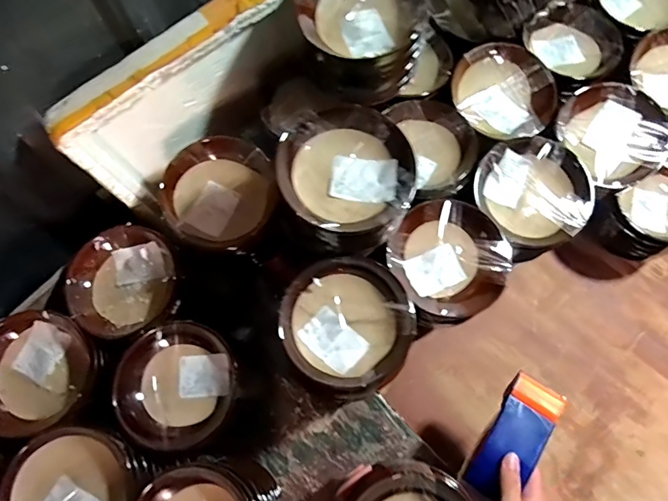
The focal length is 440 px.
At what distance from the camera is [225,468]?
47.9 cm

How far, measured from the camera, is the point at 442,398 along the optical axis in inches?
27.70

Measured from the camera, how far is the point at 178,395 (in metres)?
0.534

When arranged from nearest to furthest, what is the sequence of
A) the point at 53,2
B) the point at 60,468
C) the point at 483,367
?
1. the point at 53,2
2. the point at 60,468
3. the point at 483,367

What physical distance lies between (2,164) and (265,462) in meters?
0.514

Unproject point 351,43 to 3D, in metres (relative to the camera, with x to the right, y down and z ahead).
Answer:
(0.021, -0.240, 0.512)

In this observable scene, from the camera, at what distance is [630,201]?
70.3 cm

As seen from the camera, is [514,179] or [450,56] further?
[450,56]

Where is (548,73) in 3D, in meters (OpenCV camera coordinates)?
(0.299, -0.246, 0.616)

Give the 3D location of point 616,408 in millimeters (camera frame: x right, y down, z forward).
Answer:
(438, 245, 687)

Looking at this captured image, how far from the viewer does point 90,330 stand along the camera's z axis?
0.543 meters

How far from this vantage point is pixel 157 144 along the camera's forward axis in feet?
1.951

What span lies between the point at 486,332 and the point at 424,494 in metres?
0.347

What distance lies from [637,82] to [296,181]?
0.523 meters

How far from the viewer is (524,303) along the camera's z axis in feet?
2.436

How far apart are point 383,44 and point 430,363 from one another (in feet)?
1.579

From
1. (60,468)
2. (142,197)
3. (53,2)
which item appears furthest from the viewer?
(142,197)

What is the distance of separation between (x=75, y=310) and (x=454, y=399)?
1.832 ft

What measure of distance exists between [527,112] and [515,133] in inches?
1.30

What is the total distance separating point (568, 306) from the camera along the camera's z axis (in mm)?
744

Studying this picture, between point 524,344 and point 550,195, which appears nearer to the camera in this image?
point 550,195

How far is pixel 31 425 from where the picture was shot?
519mm
